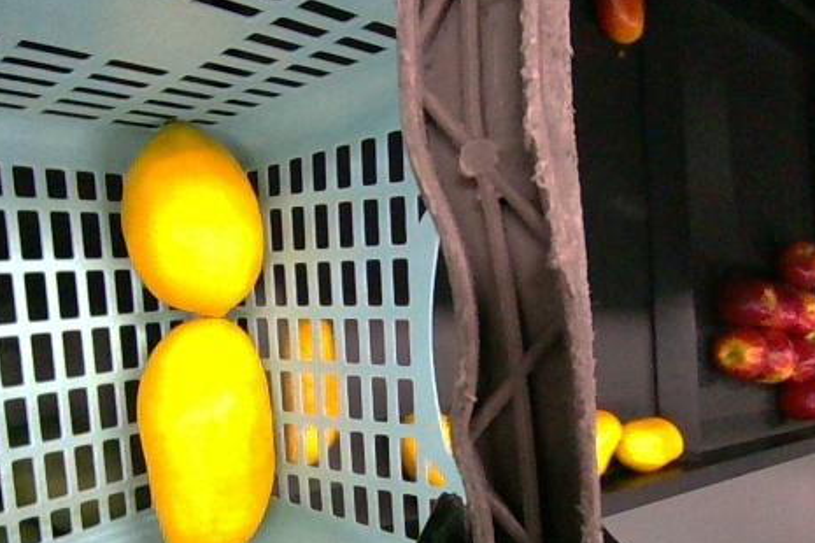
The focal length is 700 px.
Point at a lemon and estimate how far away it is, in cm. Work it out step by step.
Pixel: (190, 219)
Edge pixels: (192, 128), (192, 312)
Span in pixels = 312 - 128 = 184 px
True span: about 8.1 cm
Distance = focal length * true span / span in pixels = 700 * 8.1 / 184 = 30.8 cm
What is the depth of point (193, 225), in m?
0.284
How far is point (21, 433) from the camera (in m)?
0.301
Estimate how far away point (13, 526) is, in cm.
30.0
